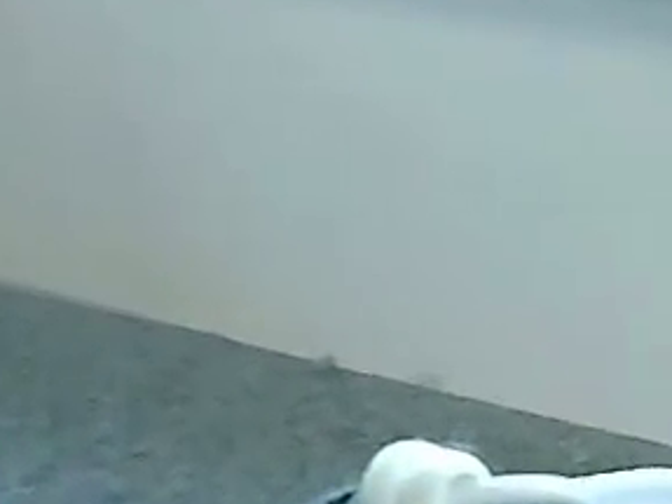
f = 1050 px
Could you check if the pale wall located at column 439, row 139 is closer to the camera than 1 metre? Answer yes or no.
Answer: Yes
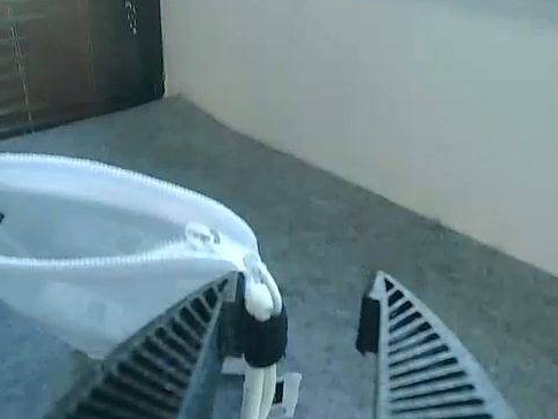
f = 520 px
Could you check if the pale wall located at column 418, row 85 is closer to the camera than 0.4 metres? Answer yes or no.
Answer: No
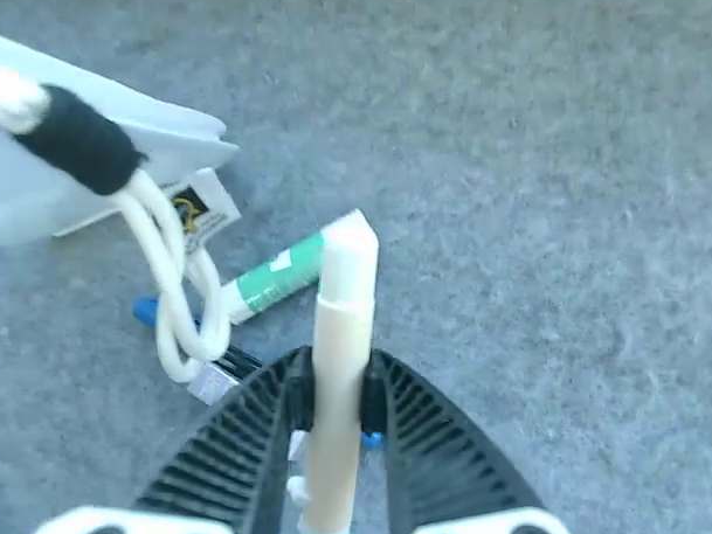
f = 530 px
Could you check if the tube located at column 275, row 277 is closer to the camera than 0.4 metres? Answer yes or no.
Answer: Yes
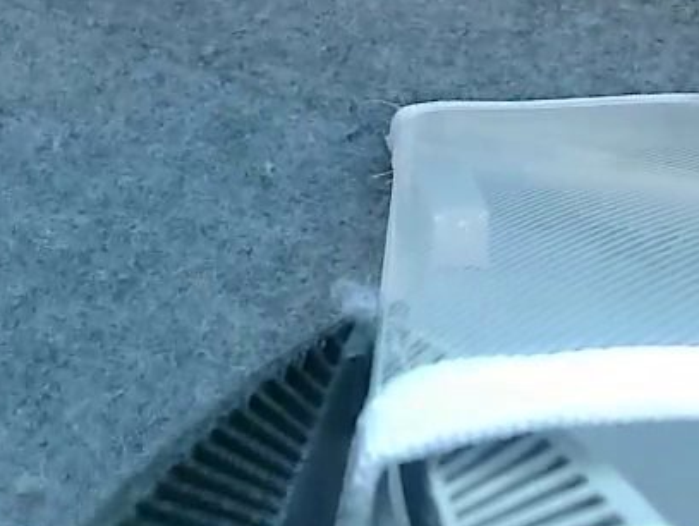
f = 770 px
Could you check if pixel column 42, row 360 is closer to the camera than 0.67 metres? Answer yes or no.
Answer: Yes
